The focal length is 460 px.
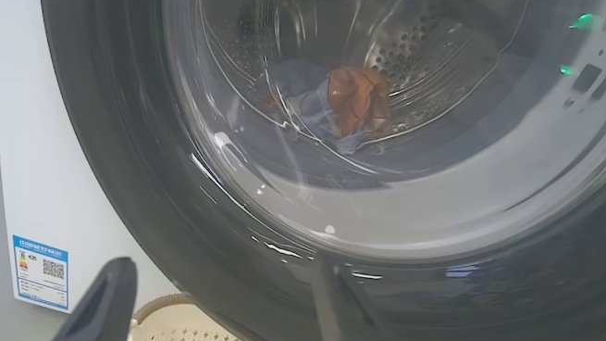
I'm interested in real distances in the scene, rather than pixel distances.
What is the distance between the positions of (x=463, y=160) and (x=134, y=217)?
296mm

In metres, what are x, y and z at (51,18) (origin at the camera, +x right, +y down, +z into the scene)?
(-0.179, -0.110, 0.302)

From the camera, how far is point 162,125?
0.357 meters

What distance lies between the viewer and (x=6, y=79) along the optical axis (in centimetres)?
36.3

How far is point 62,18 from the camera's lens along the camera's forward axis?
0.998 feet

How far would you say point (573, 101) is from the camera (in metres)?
0.391

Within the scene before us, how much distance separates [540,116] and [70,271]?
493 millimetres

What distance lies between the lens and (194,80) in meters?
0.368

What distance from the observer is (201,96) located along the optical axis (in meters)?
0.376

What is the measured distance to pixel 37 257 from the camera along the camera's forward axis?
1.539 feet

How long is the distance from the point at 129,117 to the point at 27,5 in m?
0.121

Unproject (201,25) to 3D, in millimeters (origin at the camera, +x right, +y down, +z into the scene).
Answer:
(-81, -117, 358)

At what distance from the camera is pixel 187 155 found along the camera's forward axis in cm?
36.5

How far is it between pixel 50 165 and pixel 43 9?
161 millimetres

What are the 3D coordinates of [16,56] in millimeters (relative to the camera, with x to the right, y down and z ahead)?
(-242, -98, 354)

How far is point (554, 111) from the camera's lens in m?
0.398
